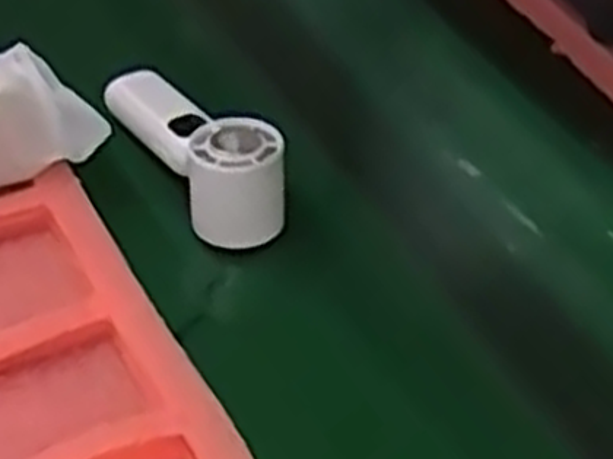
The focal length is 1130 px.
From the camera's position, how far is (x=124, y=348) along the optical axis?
564mm

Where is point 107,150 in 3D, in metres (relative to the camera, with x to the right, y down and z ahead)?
(-0.117, -0.046, 0.662)

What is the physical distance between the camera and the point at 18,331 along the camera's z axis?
0.56 meters

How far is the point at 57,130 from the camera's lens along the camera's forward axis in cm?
64.7

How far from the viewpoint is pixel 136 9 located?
43.72 inches

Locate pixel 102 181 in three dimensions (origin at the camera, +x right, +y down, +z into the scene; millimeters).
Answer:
(-120, -28, 663)

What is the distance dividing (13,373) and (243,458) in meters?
0.13

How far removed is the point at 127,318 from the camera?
0.57 m

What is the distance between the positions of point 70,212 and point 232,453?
18.8cm

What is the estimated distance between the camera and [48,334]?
0.56m

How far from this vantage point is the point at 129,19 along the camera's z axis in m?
1.12

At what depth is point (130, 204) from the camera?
667mm

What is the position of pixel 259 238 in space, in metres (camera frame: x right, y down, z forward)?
(-0.028, 0.005, 0.654)

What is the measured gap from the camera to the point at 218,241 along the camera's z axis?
656 mm

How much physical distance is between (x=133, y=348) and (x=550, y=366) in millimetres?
514
